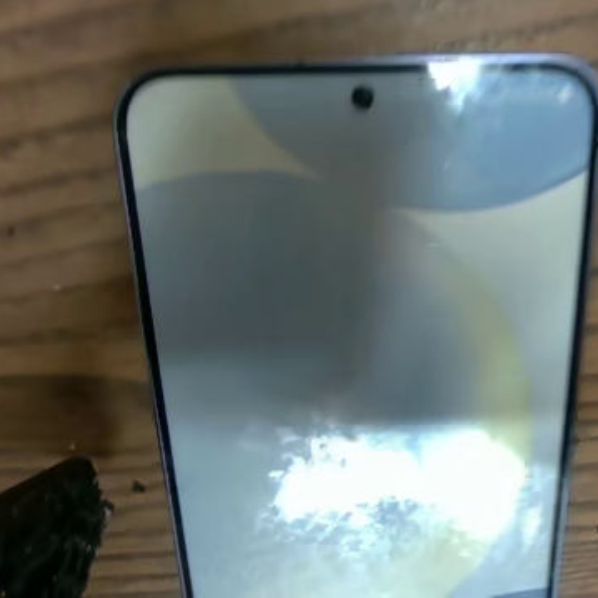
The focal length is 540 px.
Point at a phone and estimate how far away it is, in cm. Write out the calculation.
Pixel: (358, 195)
Opposite edges: (144, 326), (580, 326)
Span in pixels = 580 - 144 = 436 px
True span ≈ 7.4 cm
Distance = focal length × true span / span in pixels = 540 × 7.4 / 436 = 9.2 cm
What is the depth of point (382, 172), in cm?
8.4
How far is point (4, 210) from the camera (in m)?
0.090
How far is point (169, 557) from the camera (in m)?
0.112
